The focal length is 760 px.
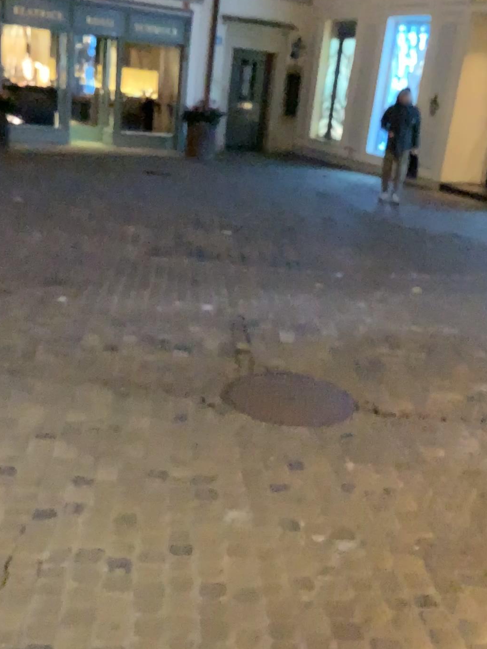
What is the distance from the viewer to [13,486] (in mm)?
2875

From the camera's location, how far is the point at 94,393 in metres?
3.82

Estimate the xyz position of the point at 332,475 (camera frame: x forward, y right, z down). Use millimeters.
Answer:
(3255, 383, 651)

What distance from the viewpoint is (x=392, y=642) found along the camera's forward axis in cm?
224

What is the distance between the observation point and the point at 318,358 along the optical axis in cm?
456

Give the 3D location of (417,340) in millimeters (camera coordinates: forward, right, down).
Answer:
(4914, 1121, 106)

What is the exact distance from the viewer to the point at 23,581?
7.62 feet

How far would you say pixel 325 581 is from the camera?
2.50 meters

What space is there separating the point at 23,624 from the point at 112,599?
0.89ft

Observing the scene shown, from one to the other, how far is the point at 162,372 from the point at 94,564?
71.1 inches

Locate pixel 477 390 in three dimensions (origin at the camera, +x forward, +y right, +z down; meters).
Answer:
(4.39, 1.35, 0.38)

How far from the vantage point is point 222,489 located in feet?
9.89

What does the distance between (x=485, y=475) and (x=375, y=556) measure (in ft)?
3.09

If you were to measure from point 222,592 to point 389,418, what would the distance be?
180 cm

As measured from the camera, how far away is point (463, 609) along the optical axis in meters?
2.44

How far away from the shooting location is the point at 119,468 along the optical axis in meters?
3.10
